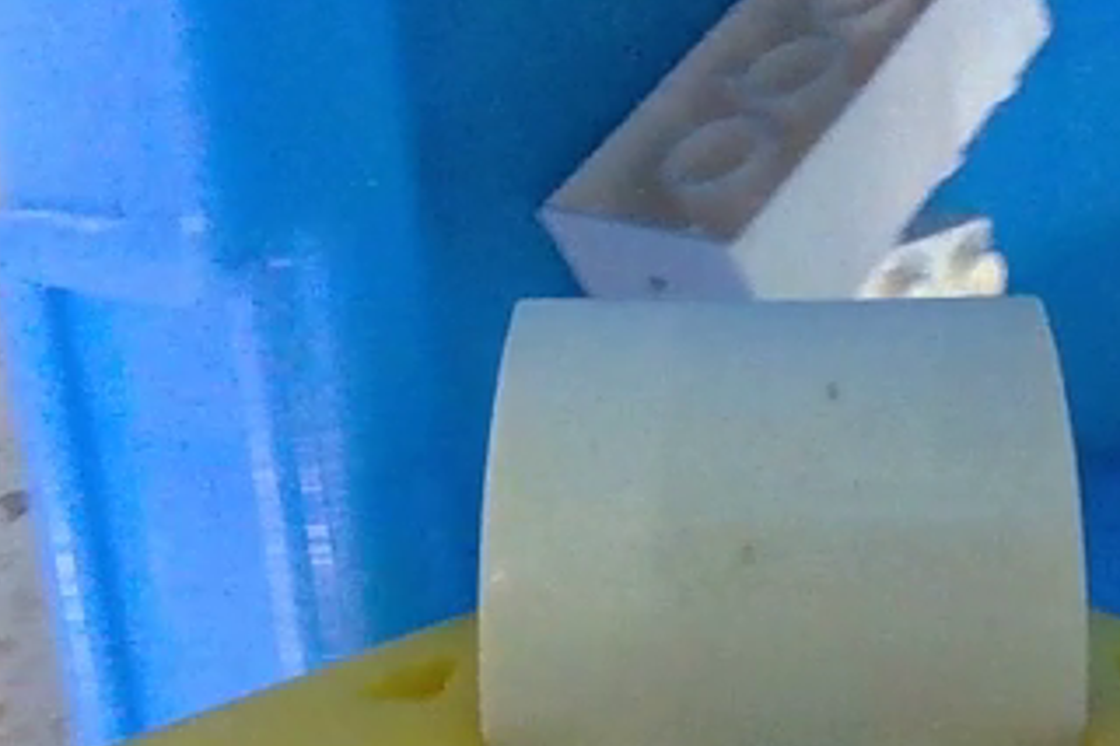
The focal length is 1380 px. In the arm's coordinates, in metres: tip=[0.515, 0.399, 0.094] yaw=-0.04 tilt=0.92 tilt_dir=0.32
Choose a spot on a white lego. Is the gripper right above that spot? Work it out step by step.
White lego: pixel (782, 628)
Where the gripper would land: (229, 441)
Error right in the picture ≈ -0.015 m (measured in the arm's xy plane; from this camera angle, the point appears right of the landing spot)
Error up in the picture ≈ 0.014 m (measured in the arm's xy plane; from this camera angle, the point appears below the landing spot)
Picture right, in the arm's axes = (cos(yaw), sin(yaw)) = (cos(-0.04), sin(-0.04)) = (0.999, -0.040)
Picture up, in the arm's axes = (-sin(yaw), cos(yaw)) = (0.040, 0.999)
Move = error right × picture right + error up × picture up = -0.015 × (0.999, -0.040) + 0.014 × (0.040, 0.999) = (-0.014, 0.015) m
Goal = tip + move = (0.515, 0.399) + (-0.014, 0.015) = (0.501, 0.414) m
Length of the move = √((-0.014)² + 0.015²) = 0.021 m
Lined up (within 0.02 m)? 0.021 ≥ 0.02, so no
